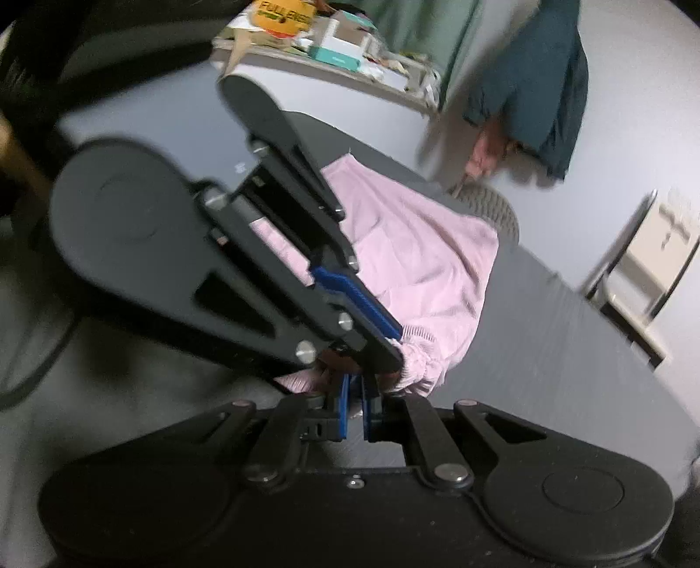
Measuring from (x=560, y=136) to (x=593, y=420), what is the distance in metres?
1.35

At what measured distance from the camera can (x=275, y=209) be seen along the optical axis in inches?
4.59

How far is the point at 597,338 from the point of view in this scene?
39.1cm

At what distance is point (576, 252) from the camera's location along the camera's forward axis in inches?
53.97

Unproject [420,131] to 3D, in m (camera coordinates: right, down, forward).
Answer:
(0.276, -0.759, 1.251)

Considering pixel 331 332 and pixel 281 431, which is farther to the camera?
pixel 331 332

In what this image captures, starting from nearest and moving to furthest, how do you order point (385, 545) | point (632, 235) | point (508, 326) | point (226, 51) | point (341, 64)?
1. point (385, 545)
2. point (508, 326)
3. point (226, 51)
4. point (341, 64)
5. point (632, 235)

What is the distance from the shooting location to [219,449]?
0.06 meters

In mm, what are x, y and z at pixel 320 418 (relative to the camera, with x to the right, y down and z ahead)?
(-11, 34, 95)

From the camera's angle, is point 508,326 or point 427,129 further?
point 427,129

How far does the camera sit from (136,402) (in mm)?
133

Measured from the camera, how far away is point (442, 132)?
1.38 m

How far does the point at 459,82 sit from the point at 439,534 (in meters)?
1.60

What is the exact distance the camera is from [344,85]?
801mm

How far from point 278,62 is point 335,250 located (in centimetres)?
75.7

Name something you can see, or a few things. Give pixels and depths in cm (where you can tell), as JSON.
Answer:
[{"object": "dark jacket", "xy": [538, 88], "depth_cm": 89.1}, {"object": "garment", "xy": [416, 262]}]

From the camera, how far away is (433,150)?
1448 millimetres

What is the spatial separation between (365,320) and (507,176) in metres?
1.69
